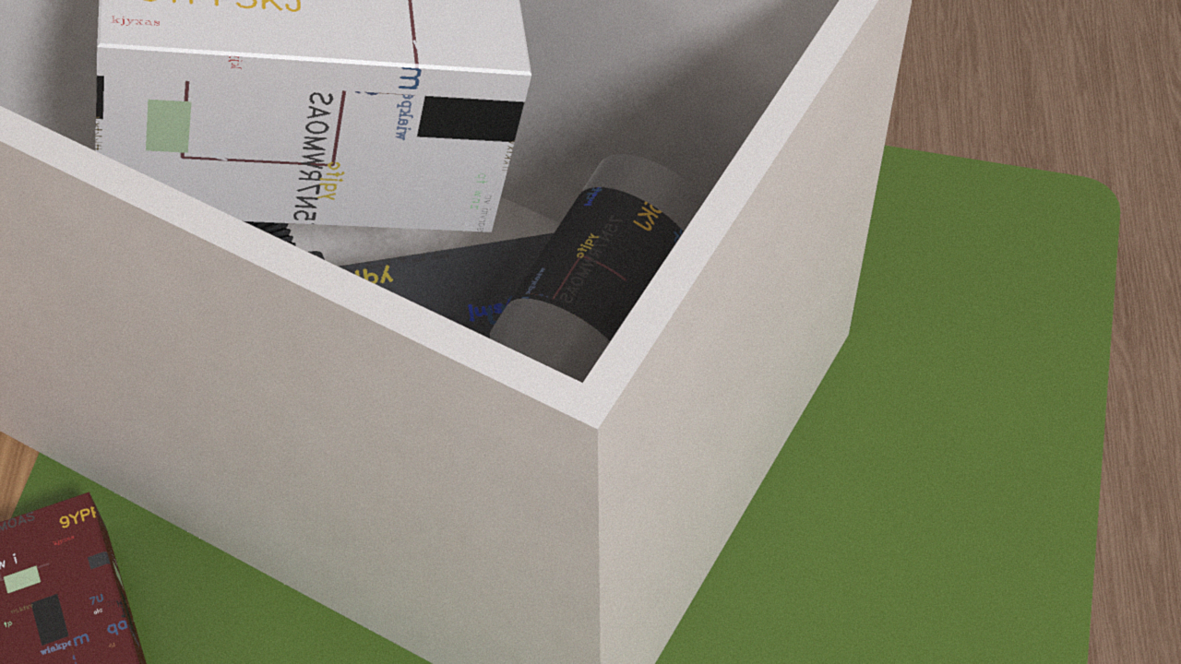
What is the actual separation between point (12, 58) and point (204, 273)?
0.670 ft

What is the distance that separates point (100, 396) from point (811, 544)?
0.856 ft

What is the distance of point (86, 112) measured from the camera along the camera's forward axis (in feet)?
2.399

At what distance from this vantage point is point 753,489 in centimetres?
70.1

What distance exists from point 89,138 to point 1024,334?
1.238 ft

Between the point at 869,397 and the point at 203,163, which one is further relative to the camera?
the point at 869,397

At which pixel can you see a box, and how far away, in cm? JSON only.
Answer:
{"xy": [317, 105], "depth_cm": 58.2}

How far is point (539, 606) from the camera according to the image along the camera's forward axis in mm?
578

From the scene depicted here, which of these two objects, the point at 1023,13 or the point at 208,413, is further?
the point at 1023,13

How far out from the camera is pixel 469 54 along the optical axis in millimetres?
583

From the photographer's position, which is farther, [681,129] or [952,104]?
[952,104]

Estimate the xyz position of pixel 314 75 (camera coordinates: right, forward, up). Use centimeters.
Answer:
(-8.4, 57.2, 7.8)

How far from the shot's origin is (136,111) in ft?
1.884

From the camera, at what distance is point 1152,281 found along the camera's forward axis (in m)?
1.869

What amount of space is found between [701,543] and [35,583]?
0.233 m

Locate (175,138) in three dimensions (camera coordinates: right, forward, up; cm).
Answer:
(-12.9, 58.5, 6.0)

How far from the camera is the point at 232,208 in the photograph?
61.3cm

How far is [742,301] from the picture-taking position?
0.553 meters
